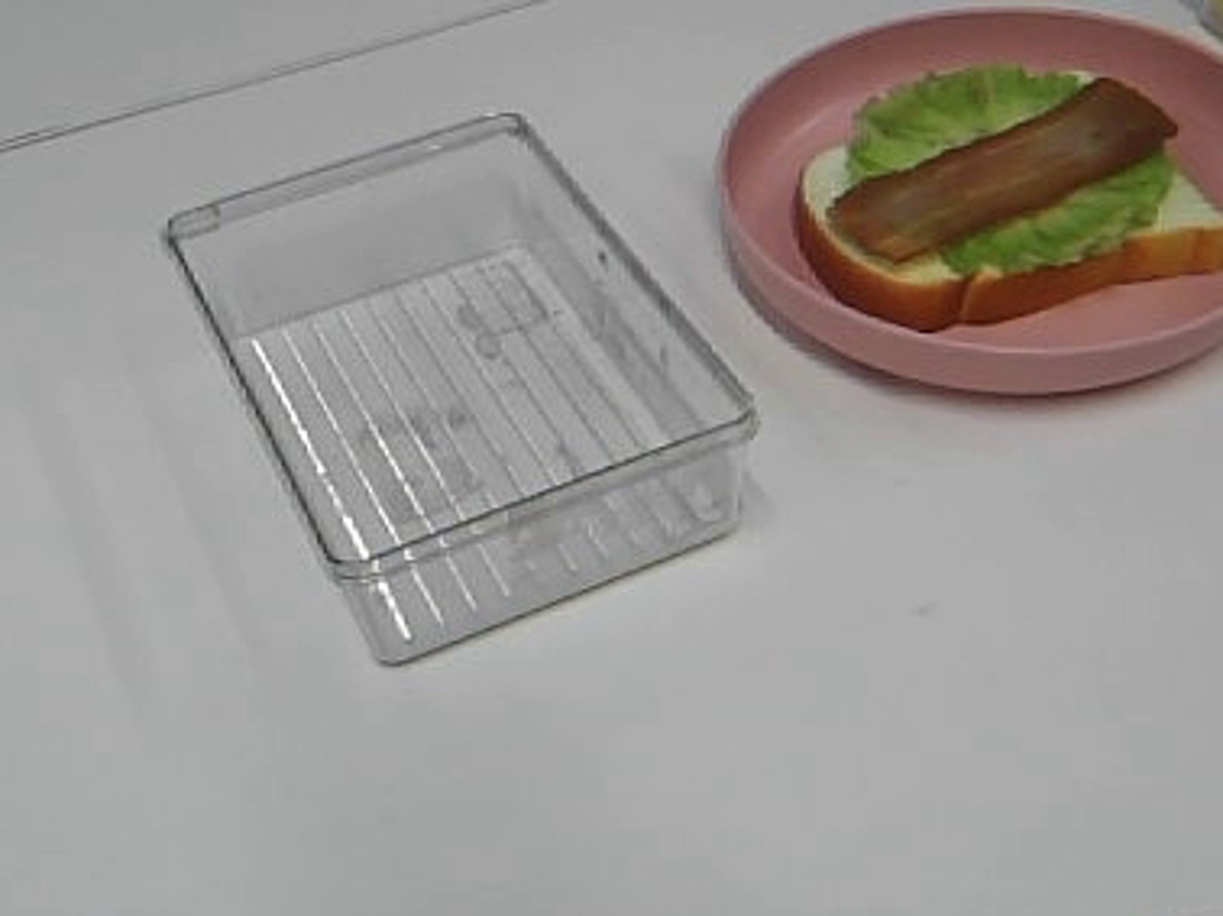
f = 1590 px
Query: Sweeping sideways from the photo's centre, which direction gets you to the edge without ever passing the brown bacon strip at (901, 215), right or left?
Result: Left
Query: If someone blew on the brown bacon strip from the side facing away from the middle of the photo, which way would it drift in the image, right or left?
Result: Left
